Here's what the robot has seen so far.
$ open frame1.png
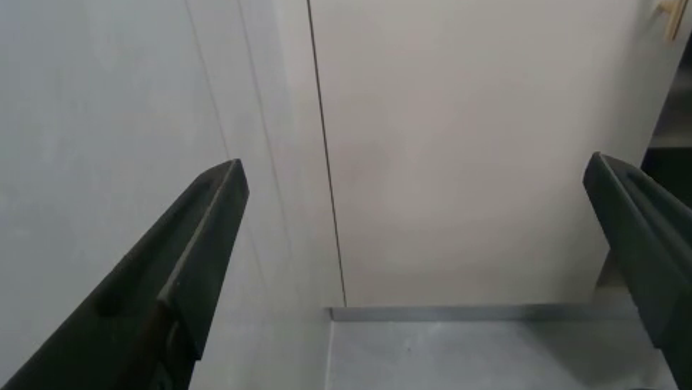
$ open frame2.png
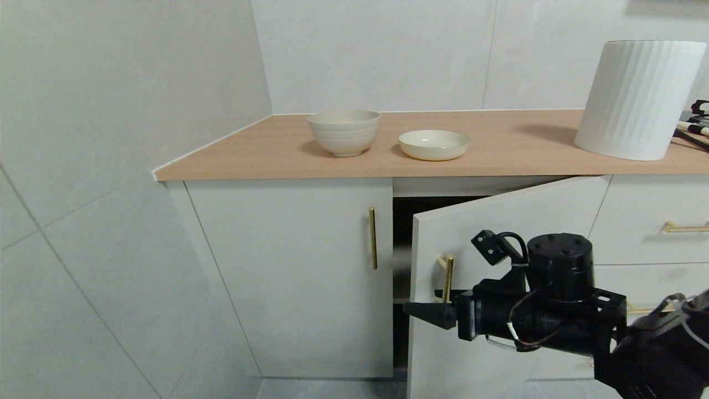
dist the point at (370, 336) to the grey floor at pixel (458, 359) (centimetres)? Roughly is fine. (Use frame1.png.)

16 cm

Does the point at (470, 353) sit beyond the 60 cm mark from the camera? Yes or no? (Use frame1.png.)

yes

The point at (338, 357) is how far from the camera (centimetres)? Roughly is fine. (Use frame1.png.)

81 cm

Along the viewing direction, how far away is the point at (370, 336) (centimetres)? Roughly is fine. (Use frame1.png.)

84 cm

